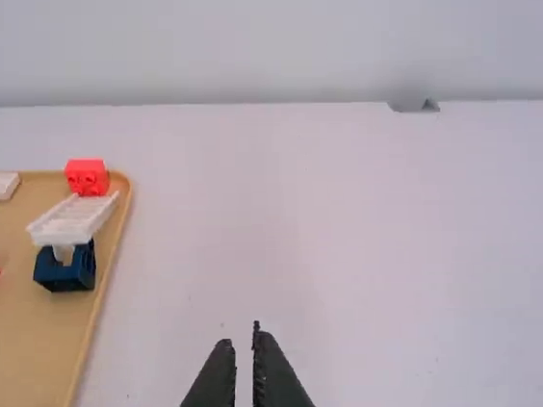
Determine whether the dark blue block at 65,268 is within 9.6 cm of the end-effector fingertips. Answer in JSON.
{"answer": false}
